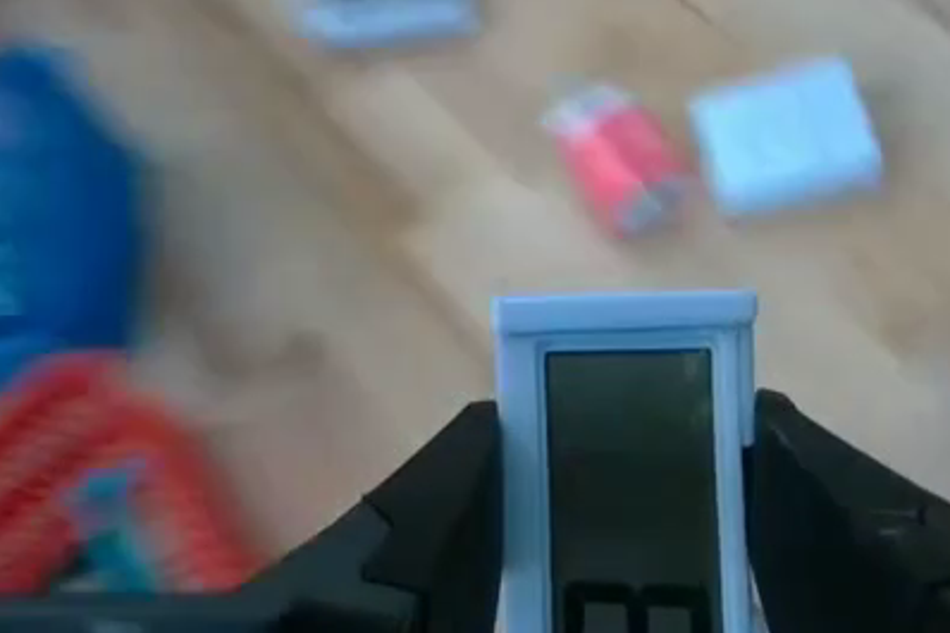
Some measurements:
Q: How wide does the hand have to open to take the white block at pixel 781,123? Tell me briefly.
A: About 4.8cm across.
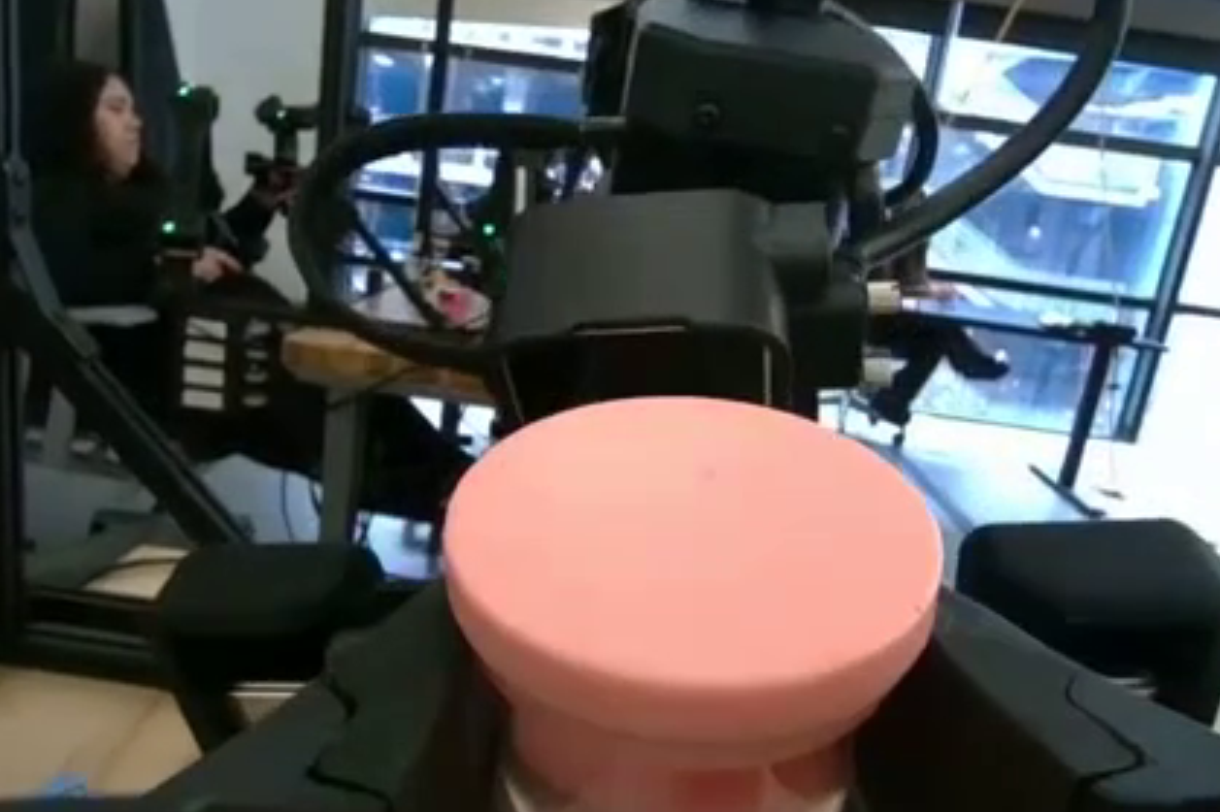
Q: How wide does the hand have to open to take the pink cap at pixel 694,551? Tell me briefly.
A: About 4.0cm across.
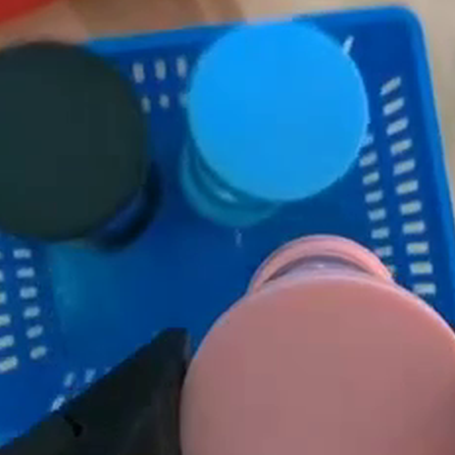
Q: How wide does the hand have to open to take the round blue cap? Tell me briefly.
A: About 4.3cm across.
